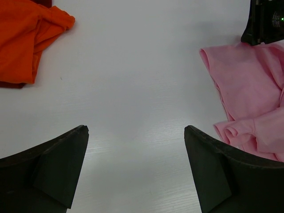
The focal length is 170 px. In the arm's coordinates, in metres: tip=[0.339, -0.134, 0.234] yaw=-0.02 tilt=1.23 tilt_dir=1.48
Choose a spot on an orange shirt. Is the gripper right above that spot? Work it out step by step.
Orange shirt: pixel (22, 35)
Going straight down, the gripper lands at: (119, 152)
Error right in the picture: about -0.199 m
Error up in the picture: about 0.208 m
Picture right, in the arm's axes = (cos(yaw), sin(yaw)) = (cos(-0.02), sin(-0.02)) = (1.000, -0.020)
Picture up, in the arm's axes = (-sin(yaw), cos(yaw)) = (0.020, 1.000)
Move = error right * picture right + error up * picture up = -0.199 * (1.000, -0.020) + 0.208 * (0.020, 1.000) = (-0.195, 0.212) m
New position = tip + move = (0.339, -0.134) + (-0.195, 0.212) = (0.144, 0.078) m
Length of the move = sqrt((-0.195)^2 + 0.212^2) = 0.288 m
Lined up (within 0.02 m)? 0.288 >= 0.02, so no
